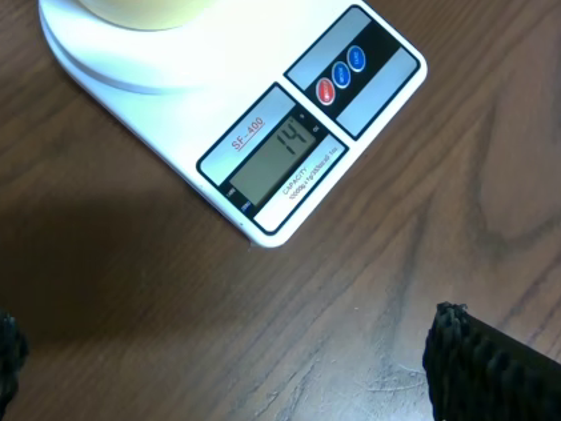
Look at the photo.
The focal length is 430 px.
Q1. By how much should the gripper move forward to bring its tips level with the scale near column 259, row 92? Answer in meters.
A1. 0.166 m

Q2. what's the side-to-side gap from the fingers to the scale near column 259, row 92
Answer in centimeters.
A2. right: 1.7 cm

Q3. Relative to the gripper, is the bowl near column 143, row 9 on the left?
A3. yep

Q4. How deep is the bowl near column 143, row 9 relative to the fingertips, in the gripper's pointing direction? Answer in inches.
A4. 6.1 in

